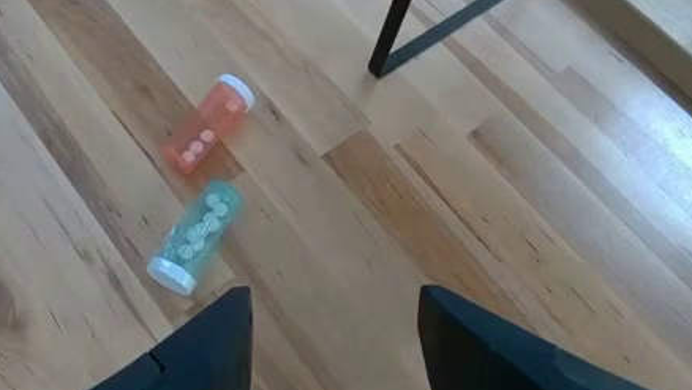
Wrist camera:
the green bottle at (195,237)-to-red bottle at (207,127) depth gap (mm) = 41
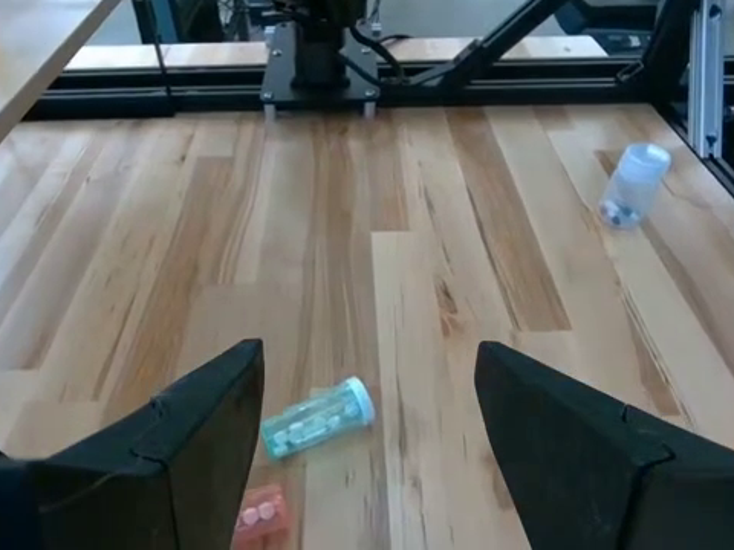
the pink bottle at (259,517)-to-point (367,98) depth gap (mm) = 269
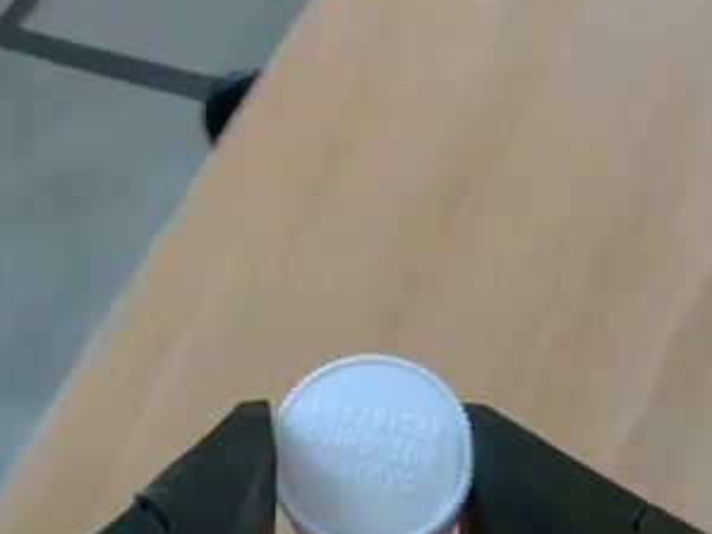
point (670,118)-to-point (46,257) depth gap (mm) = 1187
